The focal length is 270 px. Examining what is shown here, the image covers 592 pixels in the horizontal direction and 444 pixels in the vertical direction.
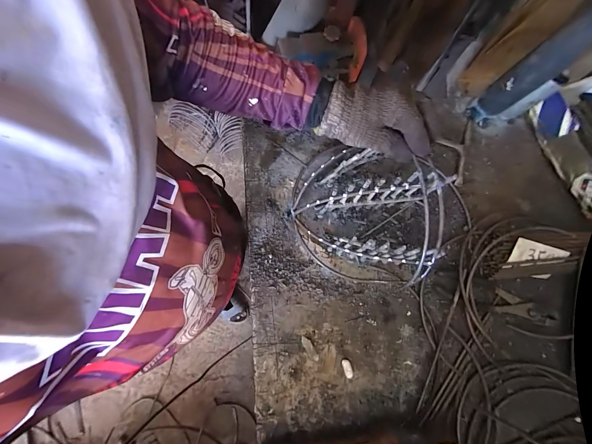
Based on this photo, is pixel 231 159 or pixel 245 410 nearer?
pixel 245 410

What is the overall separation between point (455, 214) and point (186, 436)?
129.5 centimetres

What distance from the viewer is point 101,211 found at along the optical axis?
0.556ft

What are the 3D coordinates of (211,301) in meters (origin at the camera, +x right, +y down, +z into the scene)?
(-0.100, 0.094, 0.317)

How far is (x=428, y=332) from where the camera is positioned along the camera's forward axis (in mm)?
405

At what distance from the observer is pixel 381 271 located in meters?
0.427

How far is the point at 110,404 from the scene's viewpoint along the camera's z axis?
109.8 centimetres

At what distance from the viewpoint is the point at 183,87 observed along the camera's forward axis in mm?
304

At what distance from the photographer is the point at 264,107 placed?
34.0cm

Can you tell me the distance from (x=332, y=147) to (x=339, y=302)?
9.95 inches

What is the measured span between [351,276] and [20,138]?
38.7cm

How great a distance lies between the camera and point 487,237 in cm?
44.4

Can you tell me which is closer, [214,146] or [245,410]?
[245,410]

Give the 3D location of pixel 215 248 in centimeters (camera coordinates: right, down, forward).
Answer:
(-9.2, 3.0, 30.7)

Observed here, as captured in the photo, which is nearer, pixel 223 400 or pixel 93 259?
pixel 93 259

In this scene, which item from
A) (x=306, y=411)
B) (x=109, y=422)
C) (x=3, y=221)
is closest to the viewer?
(x=3, y=221)

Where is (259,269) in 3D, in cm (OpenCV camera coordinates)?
(-5.5, 7.2, 40.6)

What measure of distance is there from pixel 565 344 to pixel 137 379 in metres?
1.395

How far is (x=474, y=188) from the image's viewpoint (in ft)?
1.548

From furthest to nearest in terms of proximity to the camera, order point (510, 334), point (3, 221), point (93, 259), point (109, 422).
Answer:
point (109, 422) > point (510, 334) > point (93, 259) > point (3, 221)

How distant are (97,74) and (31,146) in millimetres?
49

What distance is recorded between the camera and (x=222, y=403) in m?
1.123

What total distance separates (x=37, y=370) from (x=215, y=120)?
4.239 ft
